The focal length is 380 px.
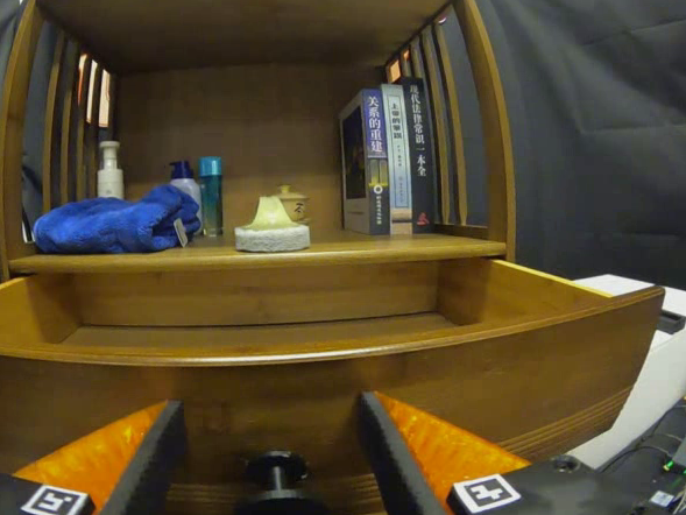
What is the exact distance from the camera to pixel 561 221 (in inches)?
51.53

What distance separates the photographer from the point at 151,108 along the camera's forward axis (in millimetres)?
611

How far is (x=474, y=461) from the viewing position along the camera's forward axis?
0.308 feet

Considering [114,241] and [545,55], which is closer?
[114,241]

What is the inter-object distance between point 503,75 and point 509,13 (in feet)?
1.442

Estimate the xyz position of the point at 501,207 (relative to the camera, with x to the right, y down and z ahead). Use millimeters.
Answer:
(186, -64, 415)

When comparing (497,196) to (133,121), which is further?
(133,121)

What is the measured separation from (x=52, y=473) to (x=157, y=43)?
66.9 cm

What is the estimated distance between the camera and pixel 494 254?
40.7 centimetres

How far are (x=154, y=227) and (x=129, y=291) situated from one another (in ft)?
0.368

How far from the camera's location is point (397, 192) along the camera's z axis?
549mm

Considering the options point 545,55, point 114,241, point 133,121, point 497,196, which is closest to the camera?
point 114,241

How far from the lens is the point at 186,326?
0.434m

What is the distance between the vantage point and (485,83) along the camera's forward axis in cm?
39.7

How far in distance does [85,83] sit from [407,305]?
62.1 cm

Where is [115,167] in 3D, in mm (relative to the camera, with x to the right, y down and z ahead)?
(-366, -174, 530)

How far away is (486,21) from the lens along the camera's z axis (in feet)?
4.077
